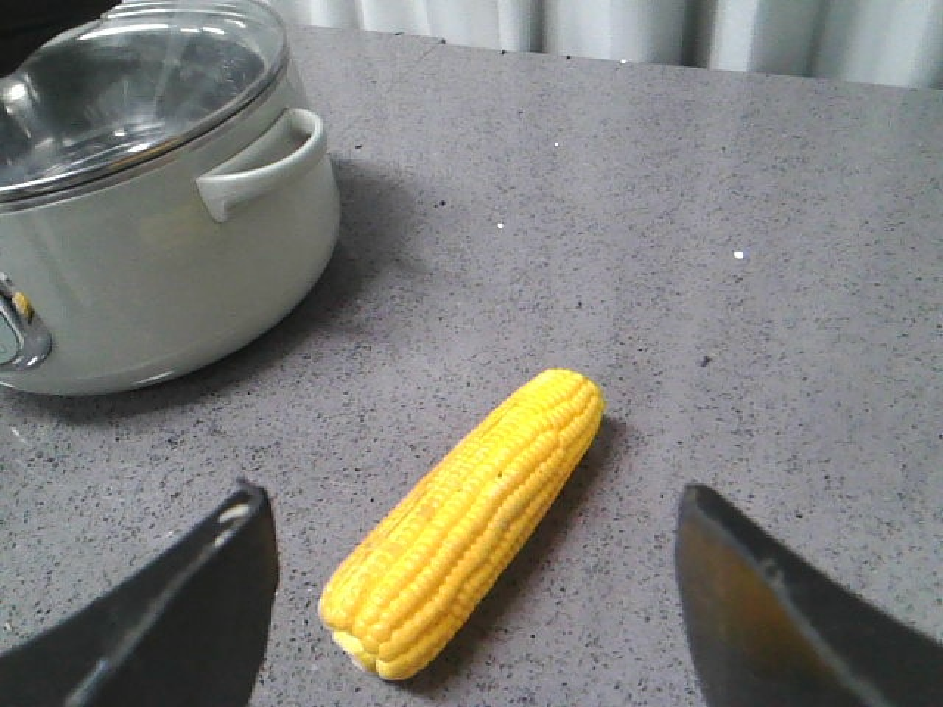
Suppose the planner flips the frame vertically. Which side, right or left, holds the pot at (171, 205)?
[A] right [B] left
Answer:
B
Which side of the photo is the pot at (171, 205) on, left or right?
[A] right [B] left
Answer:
B
